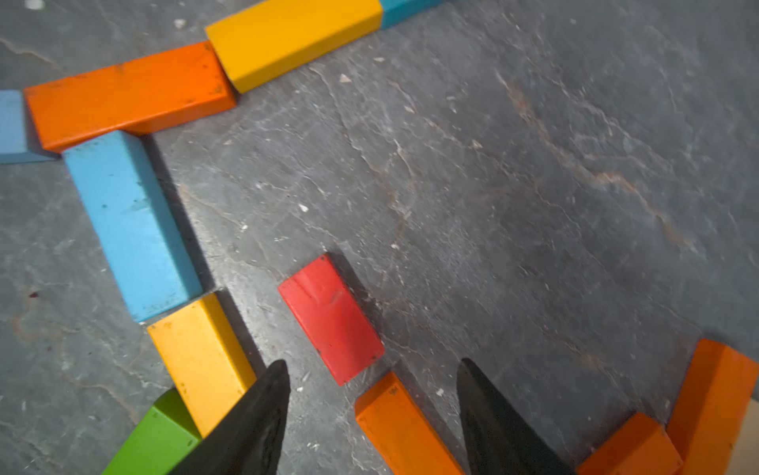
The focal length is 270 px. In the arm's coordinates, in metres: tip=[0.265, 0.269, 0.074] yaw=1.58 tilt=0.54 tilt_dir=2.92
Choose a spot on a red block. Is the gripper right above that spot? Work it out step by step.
Red block: at (331, 318)
Where the gripper would land: (362, 336)
Offset right in the picture ≈ -0.017 m
Offset up in the picture ≈ 0.010 m
Picture right, in the arm's axes = (cos(yaw), sin(yaw)) = (cos(1.58), sin(1.58)) = (-0.009, 1.000)
Picture up, in the arm's axes = (-sin(yaw), cos(yaw)) = (-1.000, -0.009)
Move = offset right · picture right + offset up · picture up = -0.017 · (-0.009, 1.000) + 0.010 · (-1.000, -0.009) = (-0.010, -0.017) m
New position = tip + move = (0.265, 0.269) + (-0.010, -0.017) = (0.255, 0.252) m
Distance to move = √((-0.010)² + (-0.017)²) = 0.01972 m
Lined up (within 0.02 m)? 0.01972 < 0.02, so yes
